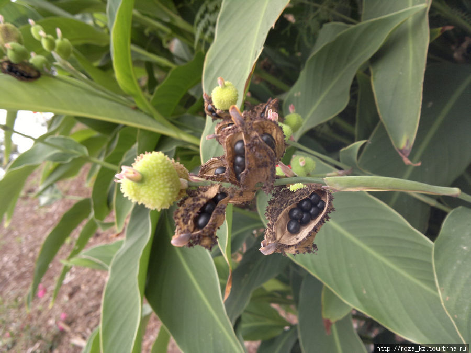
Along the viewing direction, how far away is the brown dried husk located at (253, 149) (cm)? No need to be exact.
Roughly 12 cm.
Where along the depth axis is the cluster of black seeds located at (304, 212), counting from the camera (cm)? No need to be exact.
Somewhere near 14 cm.
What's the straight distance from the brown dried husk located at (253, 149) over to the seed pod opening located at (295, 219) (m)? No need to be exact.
Somewhere around 0.04 m.
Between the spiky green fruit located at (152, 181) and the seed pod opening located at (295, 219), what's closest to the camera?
The spiky green fruit is closest.
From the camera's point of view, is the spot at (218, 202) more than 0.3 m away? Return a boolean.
false
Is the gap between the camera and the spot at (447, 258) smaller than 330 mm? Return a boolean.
true
